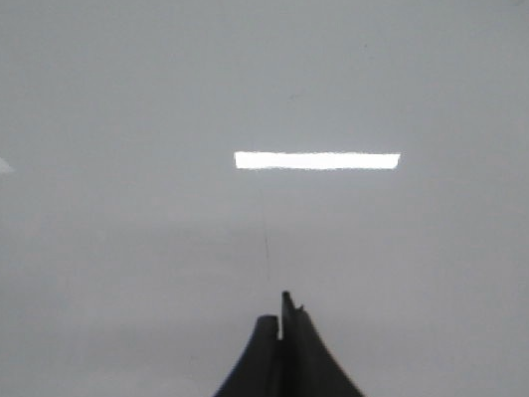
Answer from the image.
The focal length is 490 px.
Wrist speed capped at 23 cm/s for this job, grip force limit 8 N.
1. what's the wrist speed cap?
23 cm/s
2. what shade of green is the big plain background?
it's grey, not green
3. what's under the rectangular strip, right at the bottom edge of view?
a dark pointed shape
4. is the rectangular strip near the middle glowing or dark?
glowing bright white
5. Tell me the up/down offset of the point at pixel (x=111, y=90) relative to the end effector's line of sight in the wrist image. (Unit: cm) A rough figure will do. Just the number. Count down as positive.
-4
